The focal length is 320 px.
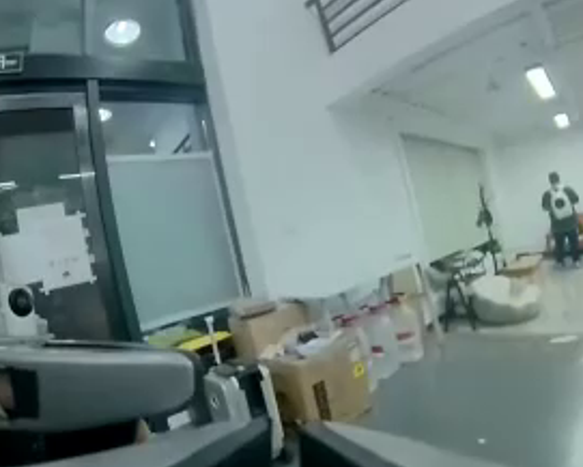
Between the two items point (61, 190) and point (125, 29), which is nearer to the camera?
point (61, 190)

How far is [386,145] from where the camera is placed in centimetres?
367.6

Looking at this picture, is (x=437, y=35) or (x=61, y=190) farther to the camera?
(x=437, y=35)

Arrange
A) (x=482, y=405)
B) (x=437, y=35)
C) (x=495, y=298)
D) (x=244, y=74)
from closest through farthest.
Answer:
(x=482, y=405) < (x=437, y=35) < (x=244, y=74) < (x=495, y=298)

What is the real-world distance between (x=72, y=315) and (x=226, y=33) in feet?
8.199

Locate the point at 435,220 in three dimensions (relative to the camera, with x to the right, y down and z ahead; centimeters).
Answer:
(205.2, -20.5, 438.6)

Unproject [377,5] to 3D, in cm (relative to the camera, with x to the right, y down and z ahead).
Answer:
(79.2, -215.5, 267.7)

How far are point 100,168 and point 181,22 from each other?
1.668 metres

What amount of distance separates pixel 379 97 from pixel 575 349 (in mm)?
3272

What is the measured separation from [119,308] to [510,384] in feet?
8.225

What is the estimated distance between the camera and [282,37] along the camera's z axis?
2932 millimetres

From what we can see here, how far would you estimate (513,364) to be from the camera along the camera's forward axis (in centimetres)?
178.8

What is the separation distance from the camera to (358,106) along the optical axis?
3438 millimetres

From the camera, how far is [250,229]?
2411 millimetres

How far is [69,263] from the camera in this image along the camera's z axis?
181.8 centimetres

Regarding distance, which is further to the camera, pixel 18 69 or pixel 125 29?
pixel 125 29

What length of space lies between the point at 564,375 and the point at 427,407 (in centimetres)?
85.7

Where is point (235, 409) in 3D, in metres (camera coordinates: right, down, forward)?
(-0.249, 0.772, 1.286)

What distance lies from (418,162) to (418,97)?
2.902 ft

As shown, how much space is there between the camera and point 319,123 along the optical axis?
3.029 metres

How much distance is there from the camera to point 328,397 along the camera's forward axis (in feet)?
5.207

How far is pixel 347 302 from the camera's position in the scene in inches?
92.54

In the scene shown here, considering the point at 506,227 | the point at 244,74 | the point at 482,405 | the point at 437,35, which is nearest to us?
the point at 482,405
